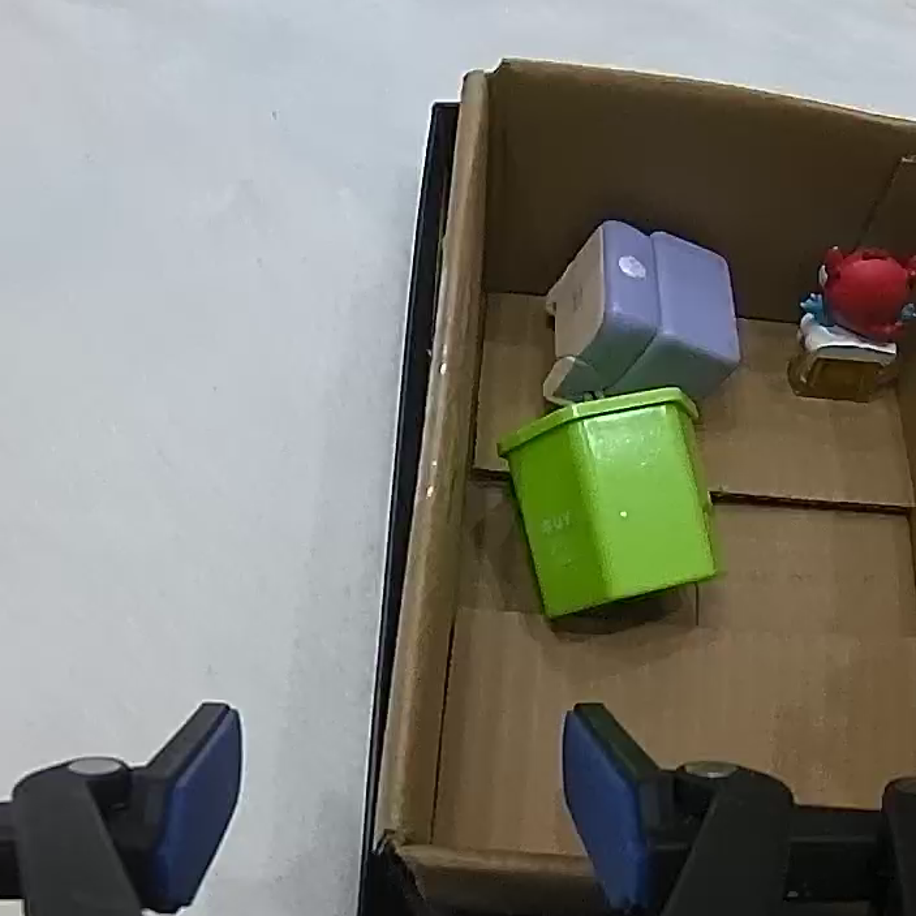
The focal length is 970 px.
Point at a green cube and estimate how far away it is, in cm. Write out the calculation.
Location: (614, 503)
Edge pixels: (589, 400), (639, 594)
Span in the image = √((639 − 589)² + (594 − 400)²) = 200 px
True span ≈ 4.6 cm
Distance from the camera = focal length × true span / span in the image = 970 × 4.6 / 200 = 22.3 cm
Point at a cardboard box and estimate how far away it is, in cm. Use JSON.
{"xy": [904, 610], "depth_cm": 24.9}
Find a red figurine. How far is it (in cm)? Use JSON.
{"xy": [868, 286], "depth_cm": 24.1}
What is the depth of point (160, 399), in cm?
30.1
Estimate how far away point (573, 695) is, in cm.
24.3
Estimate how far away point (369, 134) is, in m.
0.352
